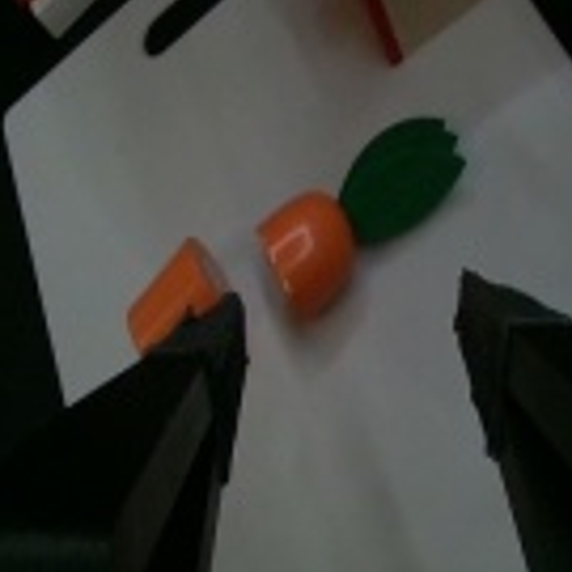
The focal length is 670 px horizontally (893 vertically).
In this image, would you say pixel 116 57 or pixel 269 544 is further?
pixel 116 57

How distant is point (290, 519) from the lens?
0.271 m

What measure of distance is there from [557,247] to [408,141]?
0.068 meters

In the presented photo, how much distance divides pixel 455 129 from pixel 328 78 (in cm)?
6.6

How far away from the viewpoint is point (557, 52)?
0.907 ft

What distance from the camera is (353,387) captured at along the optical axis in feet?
0.902

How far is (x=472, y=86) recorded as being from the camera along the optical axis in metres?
0.288

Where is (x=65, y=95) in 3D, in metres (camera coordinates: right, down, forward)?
(-0.123, -0.081, 0.376)

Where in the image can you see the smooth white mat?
[493, 502]

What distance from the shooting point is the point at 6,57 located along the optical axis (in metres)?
0.405

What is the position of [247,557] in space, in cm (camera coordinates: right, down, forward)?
(-1.5, 8.2, 27.4)

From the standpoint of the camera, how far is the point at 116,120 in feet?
1.173

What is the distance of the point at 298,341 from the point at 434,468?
7.0 cm

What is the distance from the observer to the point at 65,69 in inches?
14.98

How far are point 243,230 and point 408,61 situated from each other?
0.097m

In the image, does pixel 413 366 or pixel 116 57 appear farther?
pixel 116 57

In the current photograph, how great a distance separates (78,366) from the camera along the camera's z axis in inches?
12.96
